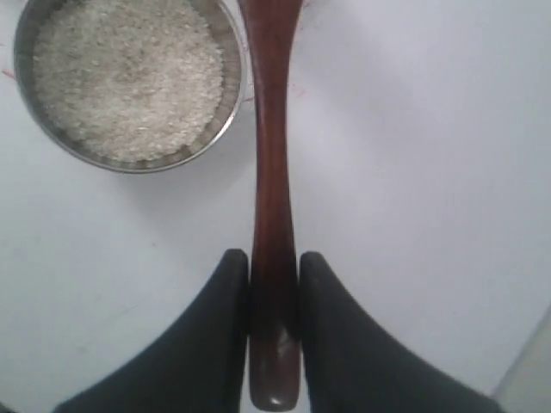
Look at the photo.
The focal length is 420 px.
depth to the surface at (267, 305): 0.108 meters
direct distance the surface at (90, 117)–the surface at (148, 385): 0.266 meters
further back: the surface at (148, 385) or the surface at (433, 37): the surface at (433, 37)
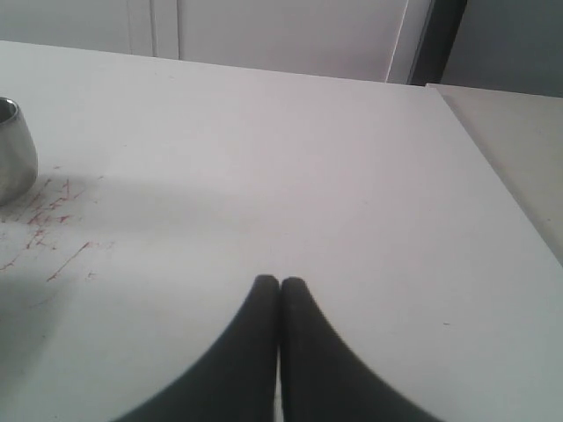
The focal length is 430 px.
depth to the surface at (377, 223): 0.433 meters
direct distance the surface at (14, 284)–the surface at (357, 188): 0.331 meters
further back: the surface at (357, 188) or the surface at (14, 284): the surface at (357, 188)
